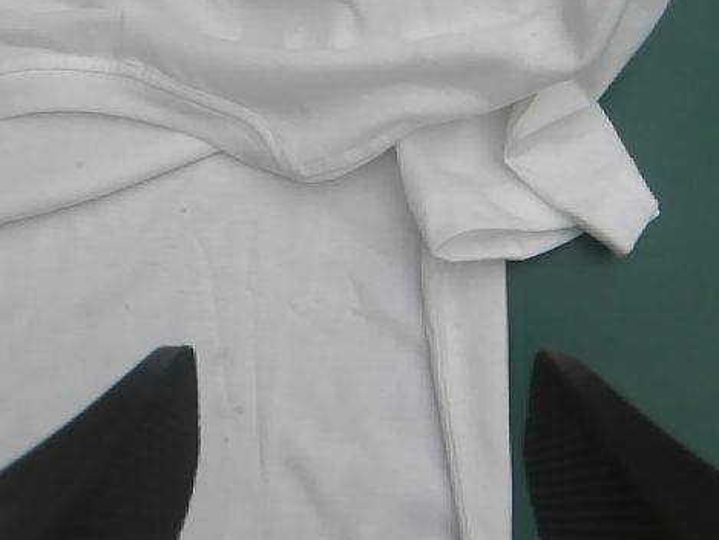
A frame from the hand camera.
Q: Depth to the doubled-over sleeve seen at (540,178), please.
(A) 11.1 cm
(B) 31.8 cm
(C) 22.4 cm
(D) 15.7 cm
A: B
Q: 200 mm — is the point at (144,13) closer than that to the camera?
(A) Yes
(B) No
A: B
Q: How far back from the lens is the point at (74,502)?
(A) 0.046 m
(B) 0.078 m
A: B
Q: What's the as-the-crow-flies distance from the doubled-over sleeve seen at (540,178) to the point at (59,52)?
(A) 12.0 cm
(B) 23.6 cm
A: B
